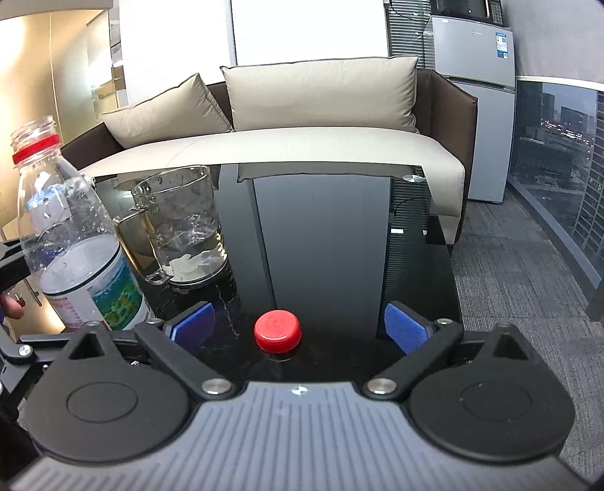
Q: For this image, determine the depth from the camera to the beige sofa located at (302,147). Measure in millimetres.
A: 851 millimetres
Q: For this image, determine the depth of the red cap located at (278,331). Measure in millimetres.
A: 187 millimetres
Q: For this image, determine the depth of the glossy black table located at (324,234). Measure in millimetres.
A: 329 millimetres
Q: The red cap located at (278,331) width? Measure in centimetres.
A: 3 centimetres
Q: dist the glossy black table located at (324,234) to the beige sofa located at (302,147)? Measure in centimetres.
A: 60 centimetres
